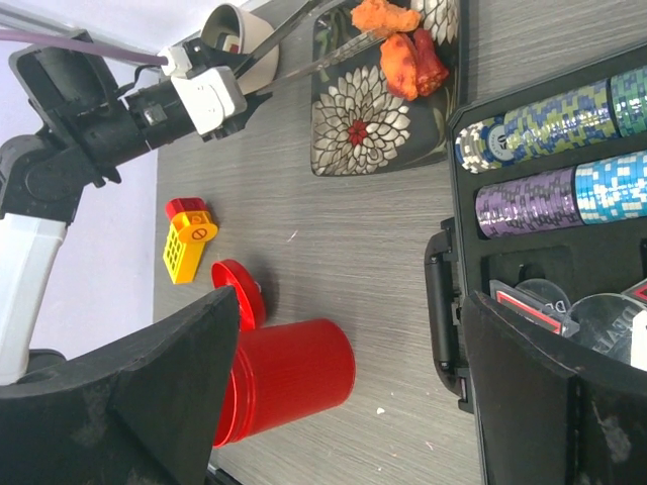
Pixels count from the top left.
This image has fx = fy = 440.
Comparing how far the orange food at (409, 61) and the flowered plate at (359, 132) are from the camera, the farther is the flowered plate.
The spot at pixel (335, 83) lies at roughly 505 mm from the camera.
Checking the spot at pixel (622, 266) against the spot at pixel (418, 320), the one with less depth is the spot at pixel (622, 266).
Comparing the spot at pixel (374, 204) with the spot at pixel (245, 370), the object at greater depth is the spot at pixel (374, 204).
